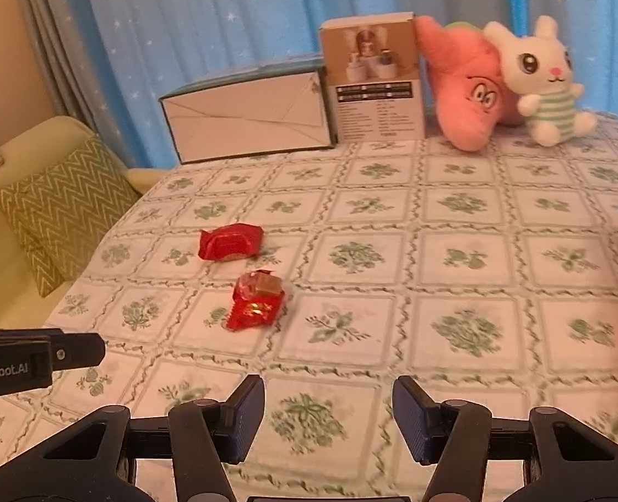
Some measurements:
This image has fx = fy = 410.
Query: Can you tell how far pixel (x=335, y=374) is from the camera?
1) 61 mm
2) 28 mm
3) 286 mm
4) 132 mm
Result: 3)
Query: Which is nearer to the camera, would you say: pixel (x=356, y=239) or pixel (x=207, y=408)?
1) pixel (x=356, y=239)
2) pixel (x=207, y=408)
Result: 2)
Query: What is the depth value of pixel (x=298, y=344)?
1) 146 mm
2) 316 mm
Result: 2)
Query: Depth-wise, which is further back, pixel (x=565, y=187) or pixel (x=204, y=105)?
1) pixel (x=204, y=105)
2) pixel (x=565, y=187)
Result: 1)
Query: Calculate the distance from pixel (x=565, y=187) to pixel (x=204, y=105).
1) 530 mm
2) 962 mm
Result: 1)
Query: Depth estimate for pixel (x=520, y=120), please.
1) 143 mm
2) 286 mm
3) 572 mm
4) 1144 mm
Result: 3)
